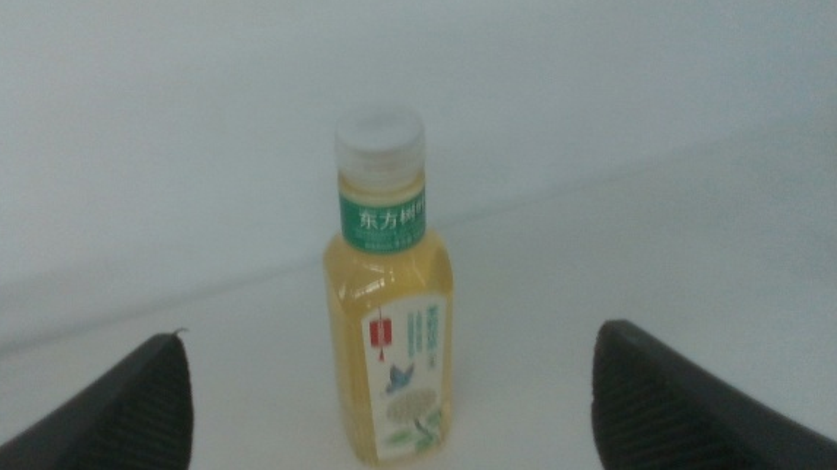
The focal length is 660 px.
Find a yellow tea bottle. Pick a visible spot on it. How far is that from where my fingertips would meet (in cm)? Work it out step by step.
Where the fingertips would meet: at (397, 369), depth ≈ 11.9 cm
Yellow tea bottle: at (387, 264), depth ≈ 30.6 cm
Ahead = object depth - fingertip depth = 30.6 - 11.9 = 18.7 cm
Right of the fingertips ≈ 0.1 cm
Down from the fingertips ≈ -0.3 cm
Straight-line distance = sqrt(ahead^2 + right^2 + down^2) = sqrt(18.7^2 + 0.1^2 + (-0.3)^2) = 18.7 cm
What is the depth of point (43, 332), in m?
0.479
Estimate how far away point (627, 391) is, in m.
0.104
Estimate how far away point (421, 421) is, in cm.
36.4
